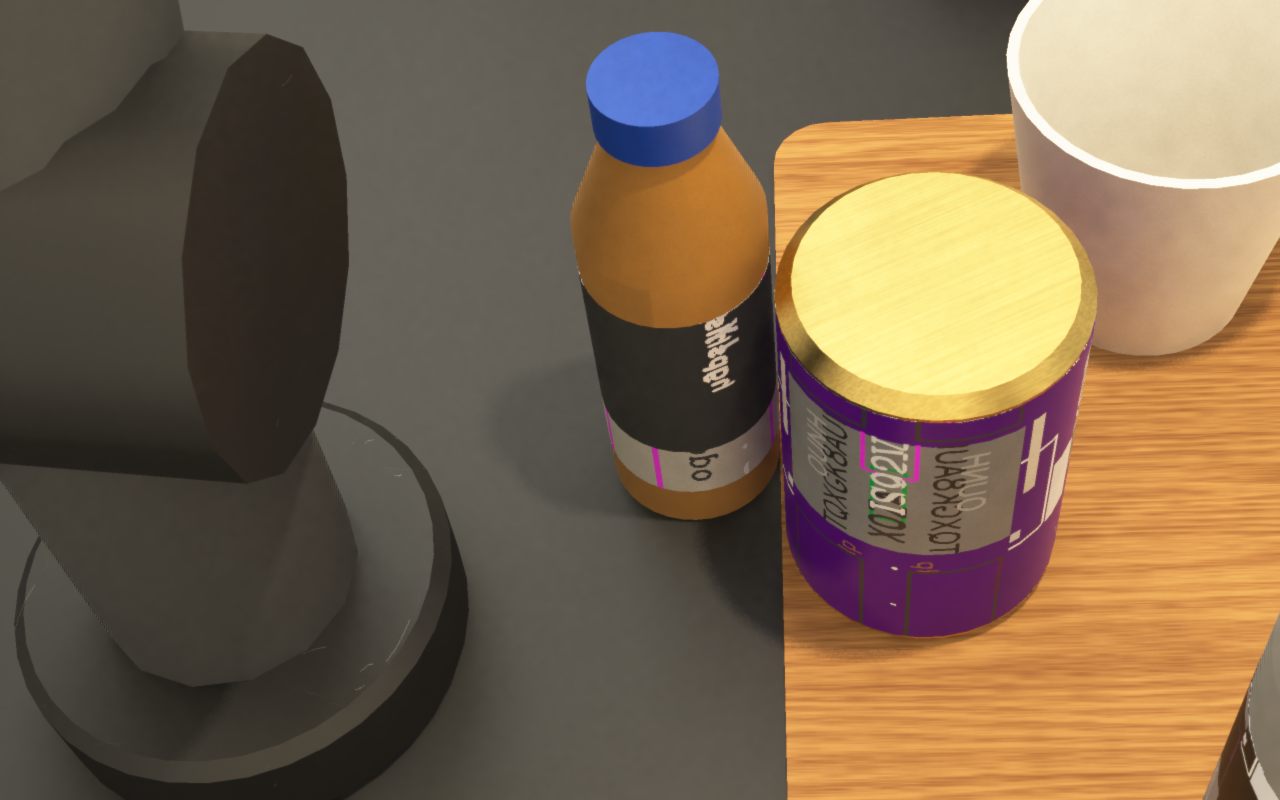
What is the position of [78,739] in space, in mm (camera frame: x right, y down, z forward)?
(-142, 86, 451)

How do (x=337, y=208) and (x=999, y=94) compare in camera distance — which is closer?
(x=337, y=208)

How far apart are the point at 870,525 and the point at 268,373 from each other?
0.156 meters

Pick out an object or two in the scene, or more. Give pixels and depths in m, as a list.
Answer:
- bottle [676,282]: 0.423 m

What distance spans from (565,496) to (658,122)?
0.512 feet

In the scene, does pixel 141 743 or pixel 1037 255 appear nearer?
pixel 1037 255

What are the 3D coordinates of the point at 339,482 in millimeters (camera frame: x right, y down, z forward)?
(-82, 22, 486)

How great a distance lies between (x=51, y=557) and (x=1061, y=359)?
0.271m

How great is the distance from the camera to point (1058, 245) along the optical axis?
0.413 metres

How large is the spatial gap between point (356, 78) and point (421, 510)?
0.693ft

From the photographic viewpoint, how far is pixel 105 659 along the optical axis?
46.1 cm

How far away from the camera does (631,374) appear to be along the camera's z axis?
45.7 cm

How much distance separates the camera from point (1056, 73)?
51.4 cm

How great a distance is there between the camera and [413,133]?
2.002ft

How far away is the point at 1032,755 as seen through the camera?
1.503 feet

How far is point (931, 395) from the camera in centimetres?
39.2

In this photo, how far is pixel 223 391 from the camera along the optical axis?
338 mm
